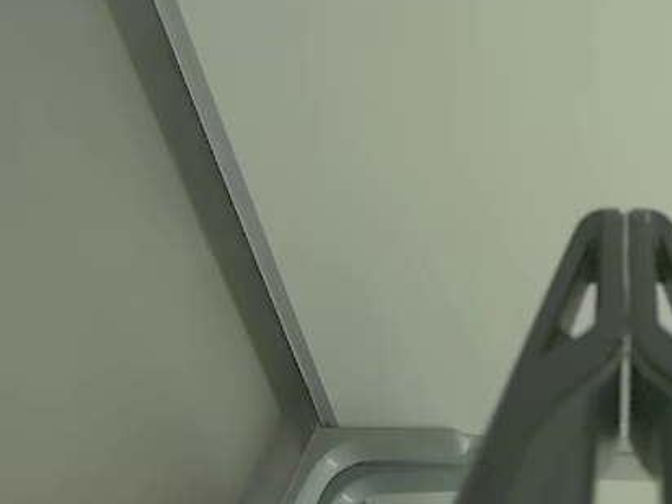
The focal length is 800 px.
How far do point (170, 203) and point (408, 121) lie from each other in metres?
0.267

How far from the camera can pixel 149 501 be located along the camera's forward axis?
83.1cm

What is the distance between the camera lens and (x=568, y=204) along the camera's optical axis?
2.279 ft

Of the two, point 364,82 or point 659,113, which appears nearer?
point 659,113

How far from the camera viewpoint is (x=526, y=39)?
621 mm

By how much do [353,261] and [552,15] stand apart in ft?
1.101

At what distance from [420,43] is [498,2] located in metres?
0.078

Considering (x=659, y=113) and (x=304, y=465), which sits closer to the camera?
(x=659, y=113)

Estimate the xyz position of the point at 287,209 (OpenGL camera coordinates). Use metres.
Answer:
(-0.041, 0.042, -0.821)

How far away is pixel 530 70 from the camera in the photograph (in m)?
0.637

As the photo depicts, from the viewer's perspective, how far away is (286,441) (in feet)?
3.453

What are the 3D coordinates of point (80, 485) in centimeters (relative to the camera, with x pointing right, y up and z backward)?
(-19.9, -19.0, -75.8)

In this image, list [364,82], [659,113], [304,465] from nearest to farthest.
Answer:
1. [659,113]
2. [364,82]
3. [304,465]

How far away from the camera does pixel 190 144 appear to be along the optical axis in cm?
87.4

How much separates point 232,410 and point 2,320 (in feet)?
1.041

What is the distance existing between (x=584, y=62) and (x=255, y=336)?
1.739 feet

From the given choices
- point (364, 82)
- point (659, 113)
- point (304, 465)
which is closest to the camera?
point (659, 113)

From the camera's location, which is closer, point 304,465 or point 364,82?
point 364,82

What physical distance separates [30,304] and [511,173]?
391 mm

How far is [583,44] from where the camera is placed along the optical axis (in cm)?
60.5

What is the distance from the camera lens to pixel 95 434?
2.535 feet

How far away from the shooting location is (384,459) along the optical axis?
100.0cm

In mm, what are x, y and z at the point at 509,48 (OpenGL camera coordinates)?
(137, 167, -632)
